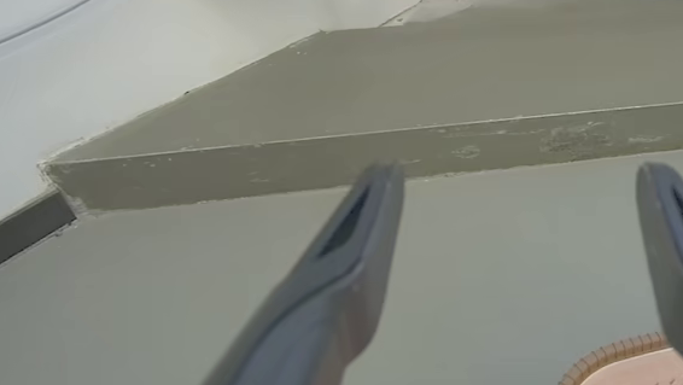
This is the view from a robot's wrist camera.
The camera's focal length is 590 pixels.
Let me know whether the spot at [208, 343] is farther from the camera than 400 mm. Yes or no?
yes

Quick one: depth of the spot at [63, 235]? (in mm) Tell me briefly.
Roughly 774 mm.

Measure the straight-line distance from the spot at [63, 235] to the spot at [208, 343]. (in mm) Tell me briefly.
Looks like 259 mm.

